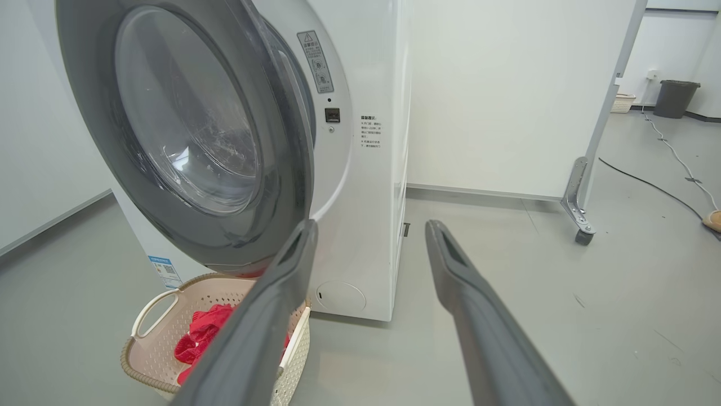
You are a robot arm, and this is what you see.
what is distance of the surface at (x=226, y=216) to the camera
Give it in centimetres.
44.9 centimetres, roughly.
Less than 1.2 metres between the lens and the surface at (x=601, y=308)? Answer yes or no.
Yes.
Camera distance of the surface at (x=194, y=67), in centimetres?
That's 41.0 centimetres.
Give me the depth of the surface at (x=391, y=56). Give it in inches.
The depth is 13.1 inches.
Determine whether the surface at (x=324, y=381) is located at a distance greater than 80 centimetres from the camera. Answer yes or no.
No.
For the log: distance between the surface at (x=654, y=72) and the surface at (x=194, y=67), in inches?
They're about 144.7 inches apart.
